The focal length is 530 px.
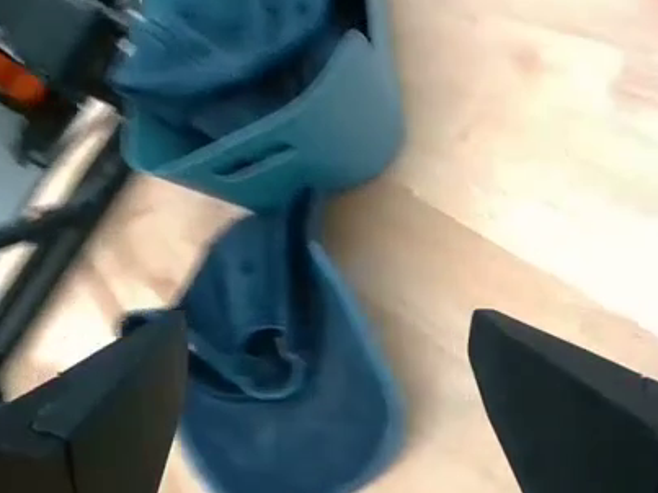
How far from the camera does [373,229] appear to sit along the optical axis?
385 millimetres

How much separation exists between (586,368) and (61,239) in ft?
1.969

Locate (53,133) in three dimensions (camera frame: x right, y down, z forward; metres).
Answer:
(-1.335, -0.549, 2.417)

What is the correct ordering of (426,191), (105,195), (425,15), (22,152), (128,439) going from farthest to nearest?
(22,152), (105,195), (425,15), (426,191), (128,439)

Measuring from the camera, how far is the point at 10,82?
218.6cm

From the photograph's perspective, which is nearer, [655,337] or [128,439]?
[128,439]

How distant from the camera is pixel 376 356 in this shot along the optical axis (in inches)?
12.43

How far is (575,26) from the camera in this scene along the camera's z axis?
356mm

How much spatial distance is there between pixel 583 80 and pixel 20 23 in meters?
0.461

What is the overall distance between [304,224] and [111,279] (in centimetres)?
28.0

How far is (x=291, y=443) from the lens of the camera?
336 mm

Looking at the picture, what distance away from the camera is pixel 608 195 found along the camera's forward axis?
1.022 feet

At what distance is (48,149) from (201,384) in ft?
8.250

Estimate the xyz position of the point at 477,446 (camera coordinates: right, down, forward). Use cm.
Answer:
(8.1, 11.1, 30.2)

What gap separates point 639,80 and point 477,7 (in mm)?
133

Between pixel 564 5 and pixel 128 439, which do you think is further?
pixel 564 5

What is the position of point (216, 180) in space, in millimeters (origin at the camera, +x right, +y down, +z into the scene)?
(-79, -46, 359)

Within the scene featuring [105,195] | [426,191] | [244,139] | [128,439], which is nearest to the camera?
[128,439]

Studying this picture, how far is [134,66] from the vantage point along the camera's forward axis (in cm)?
38.3

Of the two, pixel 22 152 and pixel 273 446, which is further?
pixel 22 152

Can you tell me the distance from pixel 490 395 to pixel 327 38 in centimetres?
31.1

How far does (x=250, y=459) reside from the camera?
1.087 ft

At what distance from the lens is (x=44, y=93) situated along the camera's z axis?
7.602ft
